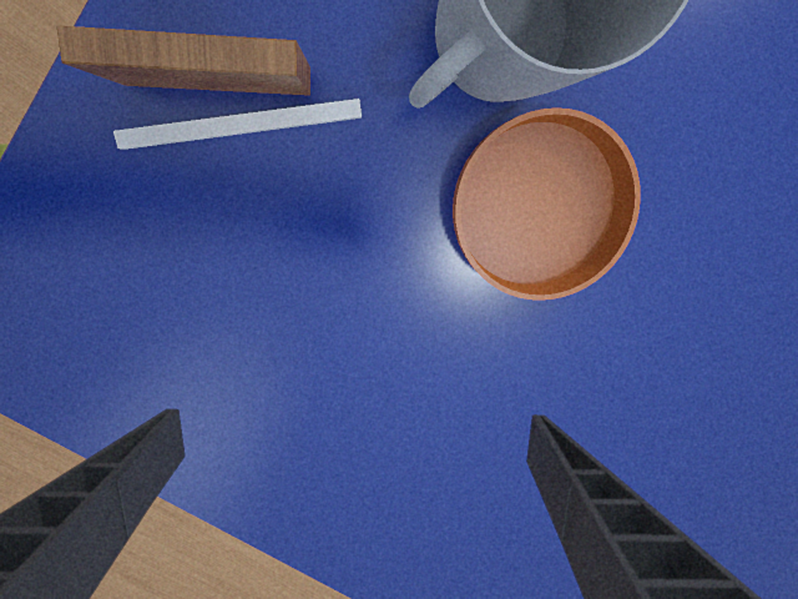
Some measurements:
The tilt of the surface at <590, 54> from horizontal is 87 degrees.
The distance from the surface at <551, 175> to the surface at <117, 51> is 25.0 cm.
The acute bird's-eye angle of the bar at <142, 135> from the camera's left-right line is 7 degrees.
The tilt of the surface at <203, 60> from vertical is 90 degrees.
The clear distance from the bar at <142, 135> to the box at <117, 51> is 0.6 cm.
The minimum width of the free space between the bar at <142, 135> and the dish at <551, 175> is 7.0 cm.
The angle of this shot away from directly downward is 16 degrees.
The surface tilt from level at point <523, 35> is 0 degrees.
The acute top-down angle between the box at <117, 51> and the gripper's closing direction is 1 degree.
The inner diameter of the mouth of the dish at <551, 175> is 11.1 cm.
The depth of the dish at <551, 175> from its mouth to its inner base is 2.1 cm.
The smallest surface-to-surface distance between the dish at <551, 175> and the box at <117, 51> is 10.2 cm.
